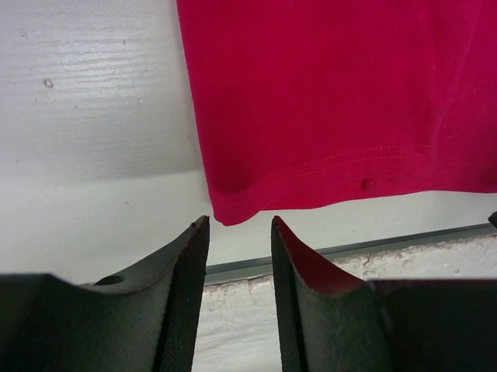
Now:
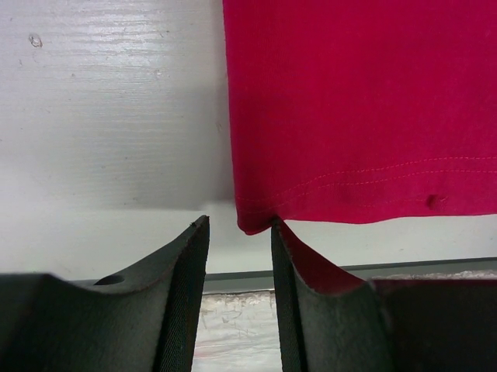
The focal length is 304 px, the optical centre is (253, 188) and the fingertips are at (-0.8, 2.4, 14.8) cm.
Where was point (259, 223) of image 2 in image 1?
[231, 214]
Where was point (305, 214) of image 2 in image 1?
[268, 204]
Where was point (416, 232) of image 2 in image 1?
[361, 213]
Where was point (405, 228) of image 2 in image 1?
[350, 210]
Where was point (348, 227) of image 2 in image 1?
[303, 212]
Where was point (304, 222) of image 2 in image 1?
[268, 211]
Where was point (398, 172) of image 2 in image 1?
[332, 162]
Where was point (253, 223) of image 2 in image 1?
[227, 215]
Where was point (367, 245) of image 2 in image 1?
[324, 228]
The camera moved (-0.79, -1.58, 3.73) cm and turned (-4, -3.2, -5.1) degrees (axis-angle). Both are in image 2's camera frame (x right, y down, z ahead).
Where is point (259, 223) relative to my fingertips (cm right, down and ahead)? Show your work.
Match in image 1: (231, 214)
Lens distortion: small
Without the rotation = (231, 214) rotated by (4, 3.2, 5.1) degrees = (247, 191)
Disparity in y = 191 − 223 = -32 px
Pixels from centre = 191 − 188 = 3 px
Depth = (focal length × move down − pixels from centre × move ahead) ÷ disparity = (304 × (-1.58) − 3 × 3.73) ÷ (-32) = (-480.32 − 11.19) ÷ (-32) = -491.51 ÷ (-32) = 15.4 cm
Right of the camera = (x − centre x) × depth ÷ focal length = (259 − 253) × 15.4 ÷ 304 = 0.3 cm
Down from the camera = (y − centre y) × depth ÷ focal length = (223 − 188) × 15.4 ÷ 304 = 1.8 cm
Offset = (right, down, depth) − fingertips = (0.3, 1.8, 15.4) − (-0.8, 2.4, 14.8) = (1.1, -0.6, 0.6) cm
Would the fingertips close on that exact spot? maybe
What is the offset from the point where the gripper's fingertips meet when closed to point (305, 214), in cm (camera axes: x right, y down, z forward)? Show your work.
Match in image 1: (268, 204)
Lens distortion: small
Without the rotation = (268, 204) rotated by (4, 3.2, 5.1) degrees = (284, 185)
Disparity in y = 185 − 214 = -29 px
Pixels from centre = 185 − 188 = -3 px
Depth = (focal length × move down − pixels from centre × move ahead) ÷ disparity = (304 × (-1.58) − (-3) × 3.73) ÷ (-29) = (-480.32 − (-11.19)) ÷ (-29) = -469.13 ÷ (-29) = 16.2 cm
Right of the camera = (x − centre x) × depth ÷ focal length = (305 − 253) × 16.2 ÷ 304 = 2.8 cm
Down from the camera = (y − centre y) × depth ÷ focal length = (214 − 188) × 16.2 ÷ 304 = 1.4 cm
Offset = (right, down, depth) − fingertips = (2.8, 1.4, 16.2) − (-0.8, 2.4, 14.8) = (3.6, -1.0, 1.4) cm
Would the fingertips close on that exact spot? no
